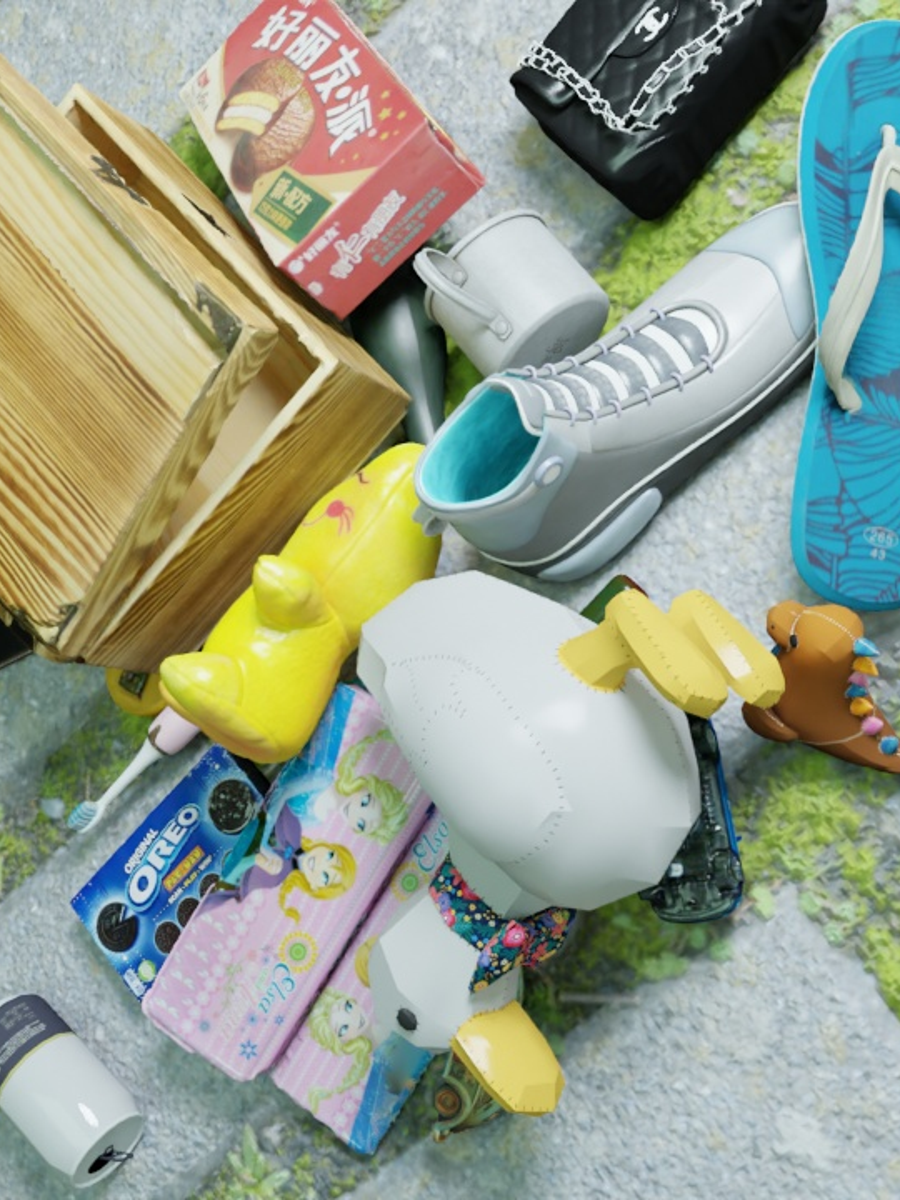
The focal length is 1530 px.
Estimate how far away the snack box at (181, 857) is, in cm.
94.2
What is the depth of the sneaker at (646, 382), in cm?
78.4
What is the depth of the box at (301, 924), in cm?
86.8
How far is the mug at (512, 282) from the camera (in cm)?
85.0
